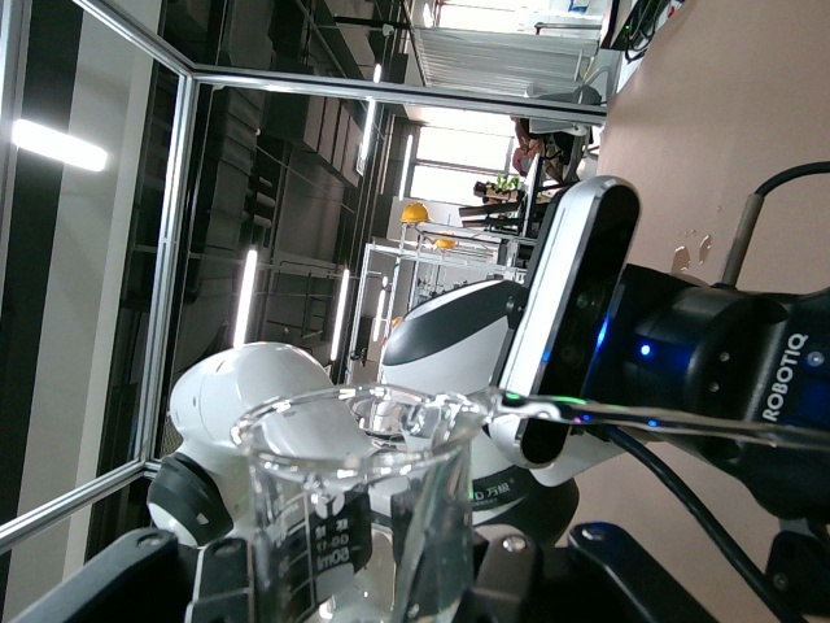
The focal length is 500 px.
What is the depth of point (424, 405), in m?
0.130
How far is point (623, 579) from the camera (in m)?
0.088
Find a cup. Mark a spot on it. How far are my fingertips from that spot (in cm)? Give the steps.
Where the fingertips would meet: at (384, 496), depth: about 16.4 cm
Cup: at (361, 486), depth: about 9.4 cm
Ahead = object depth - fingertip depth = 9.4 - 16.4 = -7.0 cm
Right of the fingertips: about 0.0 cm
Down from the fingertips: about -2.7 cm
Total distance = sqrt(ahead^2 + right^2 + down^2) = sqrt((-7.0)^2 + 0.0^2 + (-2.7)^2) = 7.5 cm
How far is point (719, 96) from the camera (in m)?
0.612
